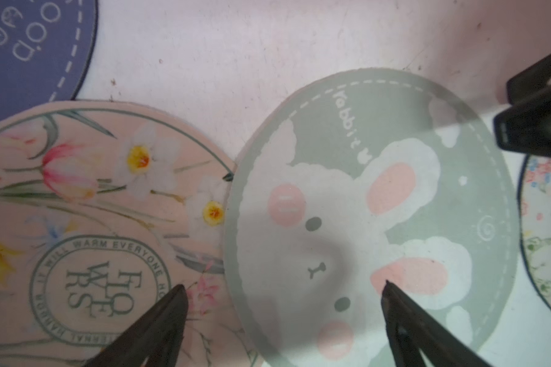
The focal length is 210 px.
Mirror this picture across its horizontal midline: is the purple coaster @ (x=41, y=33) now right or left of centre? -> Left.
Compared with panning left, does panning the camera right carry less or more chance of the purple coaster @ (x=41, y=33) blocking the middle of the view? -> Less.
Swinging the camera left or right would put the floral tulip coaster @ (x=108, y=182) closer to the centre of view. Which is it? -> Left.
